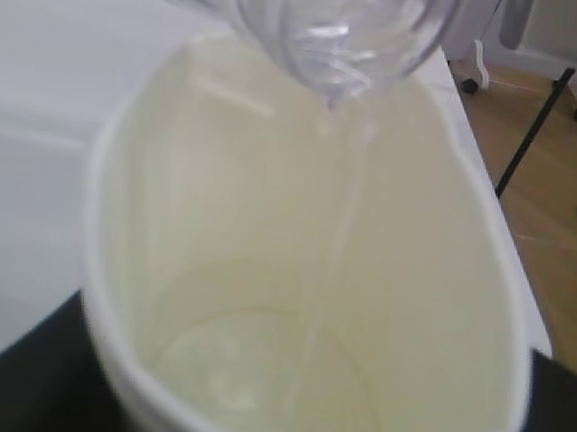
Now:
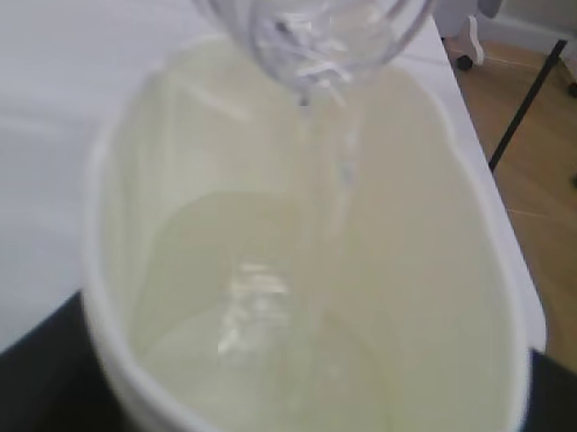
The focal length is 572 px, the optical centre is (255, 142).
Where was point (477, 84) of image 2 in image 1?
[483, 107]
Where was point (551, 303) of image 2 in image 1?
[556, 331]
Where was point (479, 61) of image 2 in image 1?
[485, 84]
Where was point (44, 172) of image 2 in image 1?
[52, 182]
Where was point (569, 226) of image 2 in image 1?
[575, 253]
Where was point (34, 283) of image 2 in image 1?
[38, 292]
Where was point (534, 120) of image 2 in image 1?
[540, 145]
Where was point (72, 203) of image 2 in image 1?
[78, 213]
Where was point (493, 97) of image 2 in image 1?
[499, 121]
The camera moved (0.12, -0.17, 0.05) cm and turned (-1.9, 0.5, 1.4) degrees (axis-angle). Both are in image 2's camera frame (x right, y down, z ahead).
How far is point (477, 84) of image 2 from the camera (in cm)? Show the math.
Match in image 1: (483, 107)
Lens distortion: small
Without the rotation = (483, 107) rotated by (1.9, -0.5, -1.4) degrees = (477, 83)
Disparity in y = 83 - 84 = -1 px, too small to triangulate
Depth ≈ 191.2 cm
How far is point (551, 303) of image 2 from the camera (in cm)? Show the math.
Match in image 1: (556, 331)
Lens distortion: small
Without the rotation = (556, 331) rotated by (1.9, -0.5, -1.4) degrees = (551, 302)
Disparity in y = 302 - 303 = -1 px, too small to triangulate
Depth ≈ 122.1 cm
